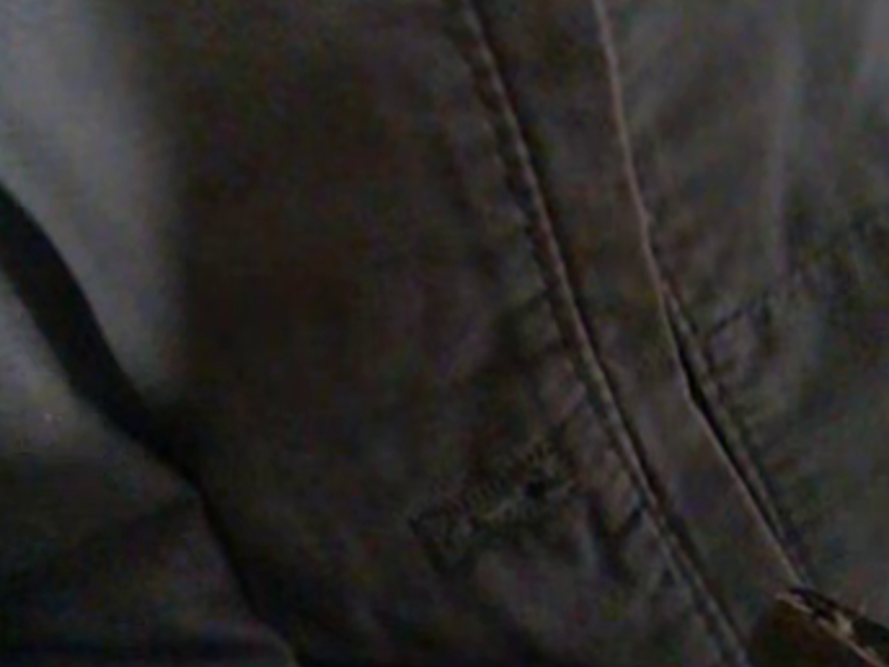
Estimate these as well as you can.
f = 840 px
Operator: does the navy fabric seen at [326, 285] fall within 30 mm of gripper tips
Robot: no
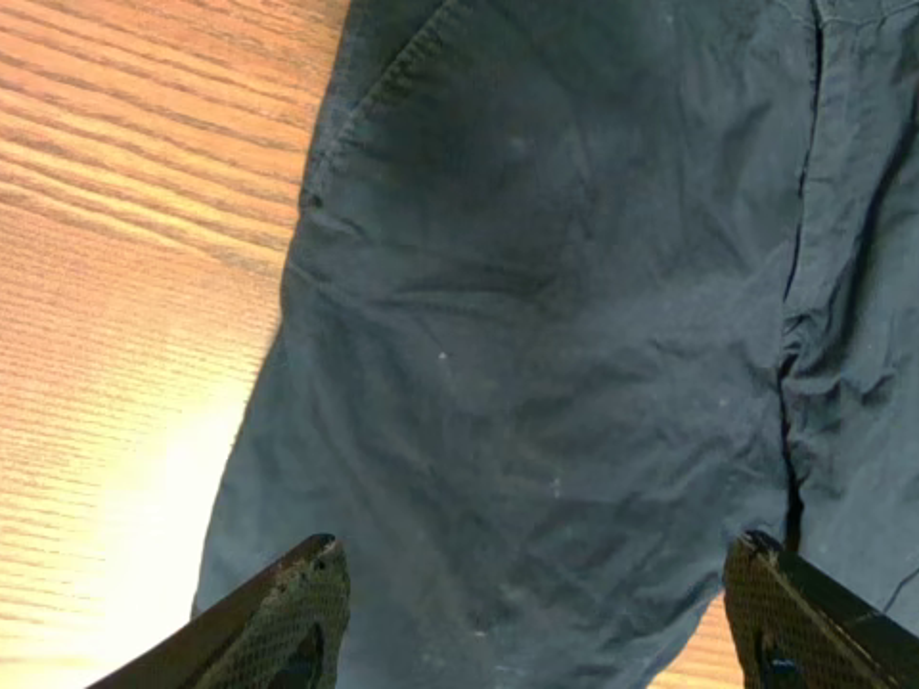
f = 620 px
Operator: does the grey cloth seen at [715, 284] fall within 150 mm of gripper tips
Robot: no
